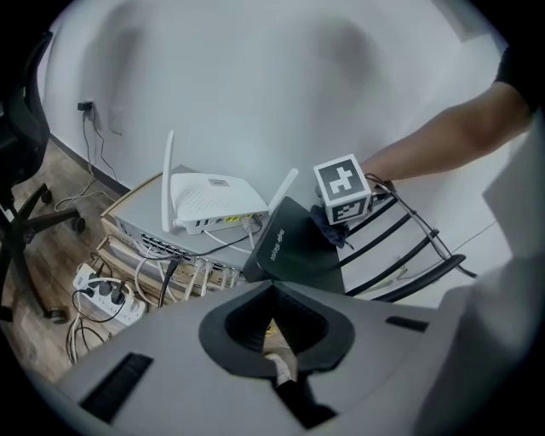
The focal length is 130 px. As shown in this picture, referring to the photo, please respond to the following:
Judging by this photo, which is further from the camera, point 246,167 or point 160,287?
point 246,167

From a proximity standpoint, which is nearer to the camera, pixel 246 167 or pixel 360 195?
pixel 360 195

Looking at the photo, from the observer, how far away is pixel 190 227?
0.164 metres

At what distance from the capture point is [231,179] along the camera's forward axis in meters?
0.281

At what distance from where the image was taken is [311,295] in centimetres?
7.8

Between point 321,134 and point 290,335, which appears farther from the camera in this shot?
point 321,134

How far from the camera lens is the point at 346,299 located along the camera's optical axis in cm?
6.6

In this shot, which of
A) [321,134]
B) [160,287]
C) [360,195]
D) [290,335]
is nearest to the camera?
[290,335]

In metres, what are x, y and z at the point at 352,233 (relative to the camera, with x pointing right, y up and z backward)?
(0.210, -0.042, -0.308)

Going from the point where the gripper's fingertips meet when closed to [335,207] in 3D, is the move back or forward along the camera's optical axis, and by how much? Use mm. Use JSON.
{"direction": "forward", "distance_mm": 61}

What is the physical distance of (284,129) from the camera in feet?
0.925

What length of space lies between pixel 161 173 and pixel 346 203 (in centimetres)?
45.1

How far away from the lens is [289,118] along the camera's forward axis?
26.5 centimetres

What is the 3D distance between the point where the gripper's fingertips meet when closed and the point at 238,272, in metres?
0.106

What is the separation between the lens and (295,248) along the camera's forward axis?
212mm

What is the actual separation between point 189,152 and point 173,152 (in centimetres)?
6.1

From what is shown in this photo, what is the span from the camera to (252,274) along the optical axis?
0.518 feet

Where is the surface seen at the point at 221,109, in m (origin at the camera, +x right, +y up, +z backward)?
(-0.126, 0.270, -0.250)

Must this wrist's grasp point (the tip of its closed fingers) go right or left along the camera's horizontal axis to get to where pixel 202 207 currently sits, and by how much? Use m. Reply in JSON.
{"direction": "left", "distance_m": 0.112}

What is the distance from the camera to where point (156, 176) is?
10.67 inches

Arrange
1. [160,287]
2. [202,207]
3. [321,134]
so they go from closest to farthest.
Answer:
1. [202,207]
2. [160,287]
3. [321,134]

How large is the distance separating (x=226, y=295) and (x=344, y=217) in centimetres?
20.1

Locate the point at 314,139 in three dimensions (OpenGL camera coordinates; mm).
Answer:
(108, 203, -292)

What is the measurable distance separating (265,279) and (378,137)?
0.442m

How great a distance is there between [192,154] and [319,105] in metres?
0.367

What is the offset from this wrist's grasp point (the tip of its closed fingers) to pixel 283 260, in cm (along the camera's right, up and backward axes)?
(0.8, -0.7, -6.8)

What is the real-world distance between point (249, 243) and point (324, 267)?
0.150 metres
